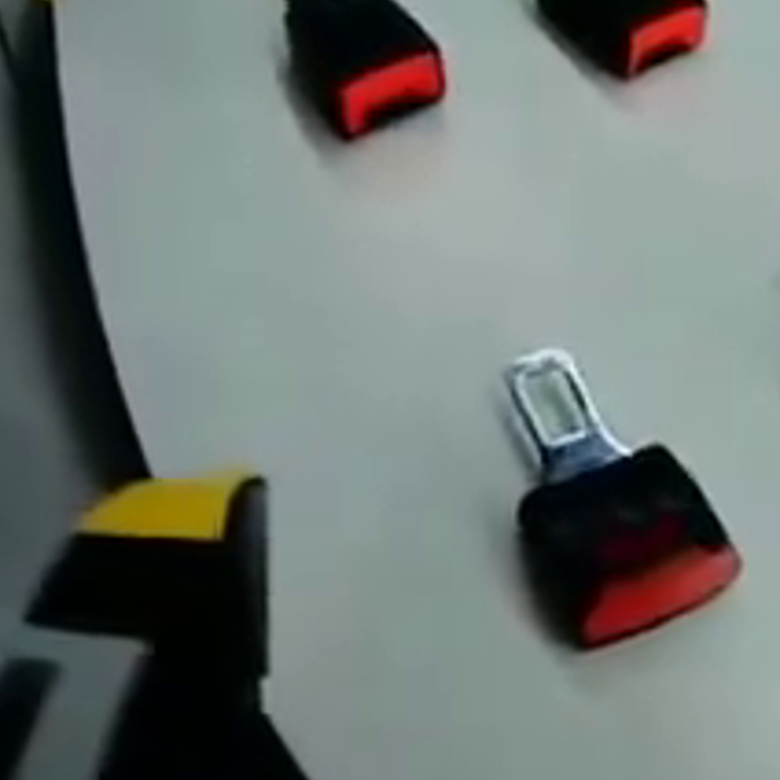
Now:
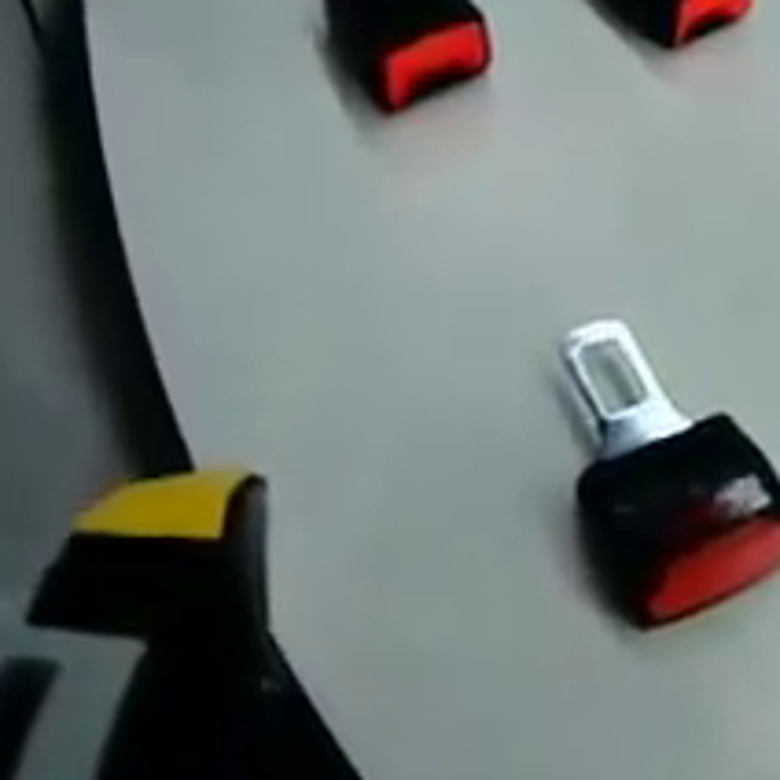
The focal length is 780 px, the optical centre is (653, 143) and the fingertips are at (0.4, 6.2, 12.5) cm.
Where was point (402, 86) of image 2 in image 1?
[359, 115]
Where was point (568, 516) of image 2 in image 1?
[511, 540]
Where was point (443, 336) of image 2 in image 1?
[395, 362]
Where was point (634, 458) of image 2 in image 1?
[574, 484]
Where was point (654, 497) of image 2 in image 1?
[592, 523]
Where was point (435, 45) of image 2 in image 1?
[392, 75]
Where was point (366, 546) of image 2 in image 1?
[319, 563]
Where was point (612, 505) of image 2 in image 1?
[552, 530]
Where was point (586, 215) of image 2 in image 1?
[536, 245]
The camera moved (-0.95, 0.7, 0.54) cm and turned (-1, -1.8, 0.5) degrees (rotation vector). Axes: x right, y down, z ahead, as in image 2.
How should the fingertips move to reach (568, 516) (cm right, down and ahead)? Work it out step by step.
Match in image 1: (511, 540)
Lens distortion: too large to triangulate
Depth by eye ≈ 19.5 cm
Right of the camera ≈ -2.3 cm
Down from the camera ≈ 10.2 cm
Offset = (right, down, depth) - fingertips = (-2.3, 10.2, 19.5) - (0.4, 6.2, 12.5) = (-2.7, 4.0, 7.0) cm
Between the fingers? no
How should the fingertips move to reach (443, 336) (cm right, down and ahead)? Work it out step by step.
Match in image 1: (395, 362)
Lens distortion: too large to triangulate
Depth by eye ≈ 22.8 cm
Right of the camera ≈ -6.4 cm
Down from the camera ≈ 5.9 cm
Offset = (right, down, depth) - fingertips = (-6.4, 5.9, 22.8) - (0.4, 6.2, 12.5) = (-6.8, -0.3, 10.3) cm
Between the fingers? no
